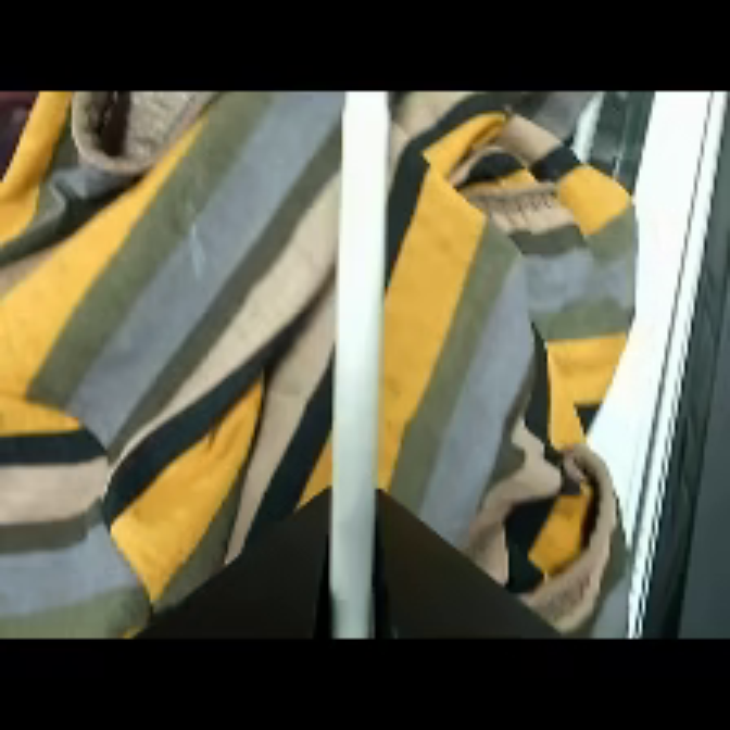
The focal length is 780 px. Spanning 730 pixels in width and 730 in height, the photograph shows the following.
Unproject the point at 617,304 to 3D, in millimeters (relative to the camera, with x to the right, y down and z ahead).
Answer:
(122, -32, 346)

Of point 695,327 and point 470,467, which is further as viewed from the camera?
point 695,327

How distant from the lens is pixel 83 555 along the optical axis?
10.08 inches

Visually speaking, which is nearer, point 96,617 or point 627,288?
point 96,617

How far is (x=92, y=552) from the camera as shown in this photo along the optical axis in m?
0.257

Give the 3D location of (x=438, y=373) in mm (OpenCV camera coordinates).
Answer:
(33, -2, 270)

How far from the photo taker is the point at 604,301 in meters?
0.342

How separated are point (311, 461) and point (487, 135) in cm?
16.5

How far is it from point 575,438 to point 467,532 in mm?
74

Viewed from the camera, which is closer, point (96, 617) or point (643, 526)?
point (96, 617)

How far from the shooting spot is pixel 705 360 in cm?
37.4

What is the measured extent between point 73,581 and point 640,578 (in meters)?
0.232

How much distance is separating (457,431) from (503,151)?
14.3 cm

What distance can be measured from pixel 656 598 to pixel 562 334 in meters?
0.117

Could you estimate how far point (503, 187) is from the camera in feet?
1.110

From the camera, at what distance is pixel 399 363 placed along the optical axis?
0.890 ft

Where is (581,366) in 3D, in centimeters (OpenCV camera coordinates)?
(10.4, -0.5, 33.9)

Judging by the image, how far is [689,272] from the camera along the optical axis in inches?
15.81

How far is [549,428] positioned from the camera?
12.36 inches

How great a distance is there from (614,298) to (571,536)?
113 mm

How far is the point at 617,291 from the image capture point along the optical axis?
0.346m
